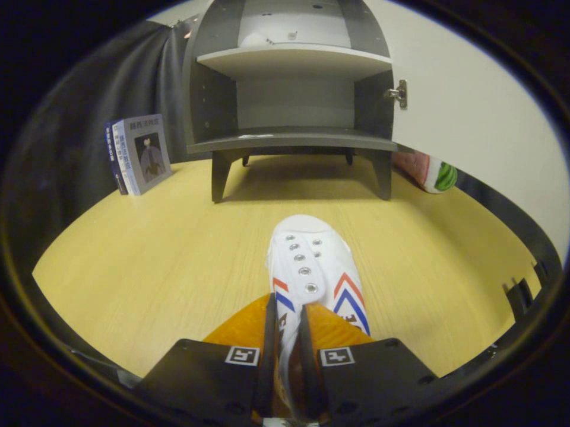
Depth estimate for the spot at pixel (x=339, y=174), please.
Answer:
44.9 centimeters
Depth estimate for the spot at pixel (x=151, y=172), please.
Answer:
46.7 centimeters
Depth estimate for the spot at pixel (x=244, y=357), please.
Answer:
5.9 centimeters
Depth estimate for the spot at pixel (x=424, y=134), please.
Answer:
18.1 centimeters
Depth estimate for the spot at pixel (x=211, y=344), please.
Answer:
6.6 centimeters
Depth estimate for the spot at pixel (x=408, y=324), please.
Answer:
13.0 centimeters
